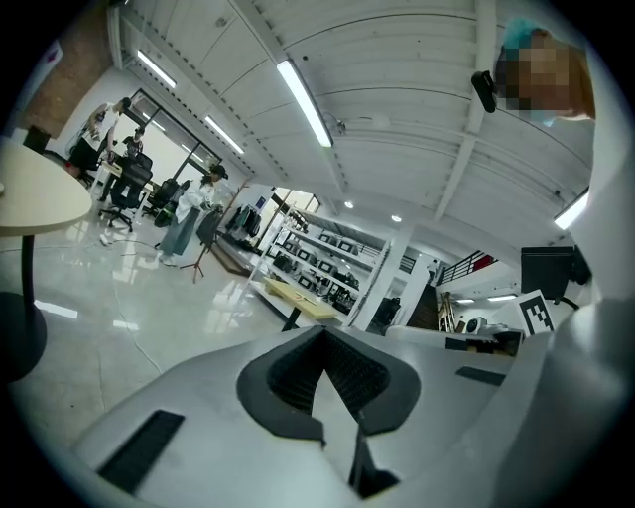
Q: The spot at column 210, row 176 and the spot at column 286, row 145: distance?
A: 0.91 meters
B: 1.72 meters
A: B: 1.72 meters
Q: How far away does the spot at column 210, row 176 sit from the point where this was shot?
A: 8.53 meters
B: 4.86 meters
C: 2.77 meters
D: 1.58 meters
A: D: 1.58 meters
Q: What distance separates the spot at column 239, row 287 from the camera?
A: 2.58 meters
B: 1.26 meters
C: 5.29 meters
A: A: 2.58 meters
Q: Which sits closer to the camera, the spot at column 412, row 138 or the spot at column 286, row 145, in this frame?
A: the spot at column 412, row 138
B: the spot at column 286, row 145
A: A: the spot at column 412, row 138
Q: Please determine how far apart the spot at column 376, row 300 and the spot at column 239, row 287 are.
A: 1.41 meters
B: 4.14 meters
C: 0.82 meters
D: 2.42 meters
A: D: 2.42 meters
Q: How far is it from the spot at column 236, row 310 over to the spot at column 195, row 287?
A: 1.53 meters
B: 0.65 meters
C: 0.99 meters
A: B: 0.65 meters
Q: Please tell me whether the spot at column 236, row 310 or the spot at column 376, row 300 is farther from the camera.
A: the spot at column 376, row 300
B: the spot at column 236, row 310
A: A: the spot at column 376, row 300
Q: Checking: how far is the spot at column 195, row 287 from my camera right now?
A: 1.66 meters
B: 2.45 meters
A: A: 1.66 meters
